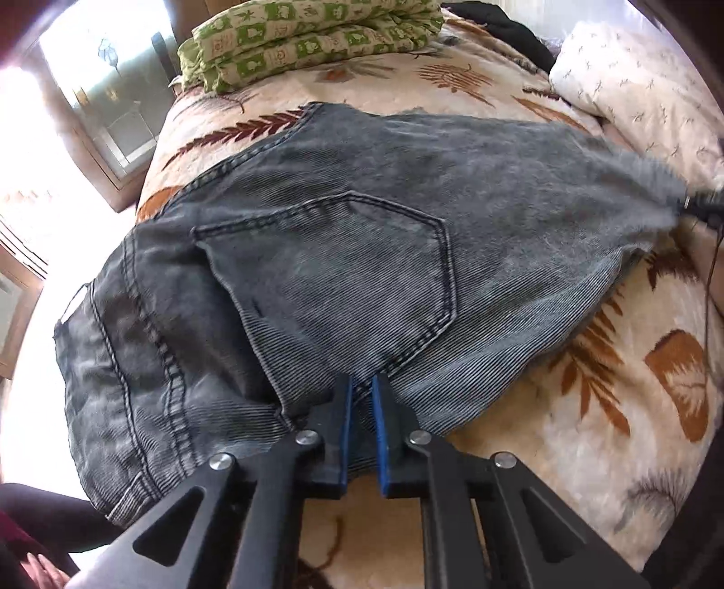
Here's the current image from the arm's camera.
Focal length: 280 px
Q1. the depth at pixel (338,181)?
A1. Estimated at 15.6 cm.

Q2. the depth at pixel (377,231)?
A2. Estimated at 14.7 cm.

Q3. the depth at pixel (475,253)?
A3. Estimated at 14.2 cm.

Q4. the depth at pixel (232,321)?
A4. Estimated at 11.4 cm.

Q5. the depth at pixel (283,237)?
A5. Estimated at 14.0 cm.

